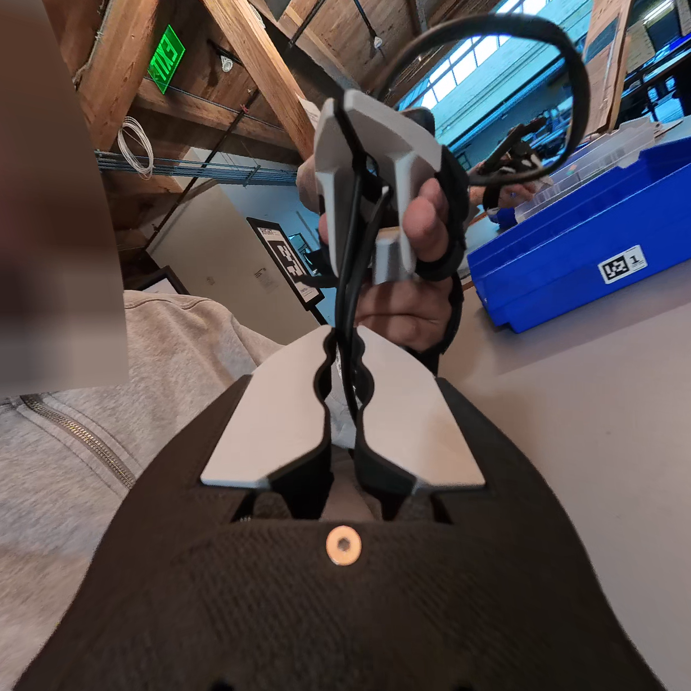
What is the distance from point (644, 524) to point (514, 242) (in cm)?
48.7

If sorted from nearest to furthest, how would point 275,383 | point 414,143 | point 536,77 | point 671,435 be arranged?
point 275,383 → point 414,143 → point 671,435 → point 536,77

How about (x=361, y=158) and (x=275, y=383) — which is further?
(x=361, y=158)

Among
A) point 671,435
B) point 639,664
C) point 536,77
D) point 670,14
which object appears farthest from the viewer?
point 536,77

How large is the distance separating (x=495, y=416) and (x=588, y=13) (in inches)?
271.06

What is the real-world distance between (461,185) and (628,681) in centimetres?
17.0

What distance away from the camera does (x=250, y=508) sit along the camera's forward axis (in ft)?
0.20

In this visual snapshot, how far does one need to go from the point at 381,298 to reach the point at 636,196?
1.114ft

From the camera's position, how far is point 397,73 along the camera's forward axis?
0.12 metres

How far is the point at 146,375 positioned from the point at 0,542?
0.465 ft

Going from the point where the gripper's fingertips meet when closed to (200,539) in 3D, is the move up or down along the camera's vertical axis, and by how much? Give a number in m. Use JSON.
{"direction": "down", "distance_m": 0.041}

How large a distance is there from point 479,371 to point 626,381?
6.14 inches

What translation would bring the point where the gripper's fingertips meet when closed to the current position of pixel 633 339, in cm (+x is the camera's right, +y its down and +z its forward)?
(28.1, 0.2, 13.7)

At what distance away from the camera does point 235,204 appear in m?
4.15

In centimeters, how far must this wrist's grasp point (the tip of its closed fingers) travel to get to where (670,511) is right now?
21.1

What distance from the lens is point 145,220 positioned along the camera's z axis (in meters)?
4.47

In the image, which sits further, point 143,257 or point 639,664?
point 143,257

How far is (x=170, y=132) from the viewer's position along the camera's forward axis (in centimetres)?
338.9

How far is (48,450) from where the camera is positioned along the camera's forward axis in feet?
0.69

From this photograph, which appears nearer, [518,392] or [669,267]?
[518,392]

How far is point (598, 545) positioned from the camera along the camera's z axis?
0.558 feet

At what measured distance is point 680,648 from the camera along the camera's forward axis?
125 millimetres

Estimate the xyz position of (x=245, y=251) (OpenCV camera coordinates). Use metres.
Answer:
(-1.473, -1.393, 4.276)

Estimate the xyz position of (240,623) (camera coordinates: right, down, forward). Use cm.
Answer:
(-1.5, 4.0, 4.2)

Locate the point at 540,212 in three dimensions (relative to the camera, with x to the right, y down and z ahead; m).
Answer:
(0.337, -0.230, 0.502)

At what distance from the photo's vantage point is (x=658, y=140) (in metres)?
0.84

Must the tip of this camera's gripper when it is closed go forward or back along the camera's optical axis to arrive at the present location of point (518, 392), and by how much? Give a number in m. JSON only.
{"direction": "forward", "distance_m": 0.169}
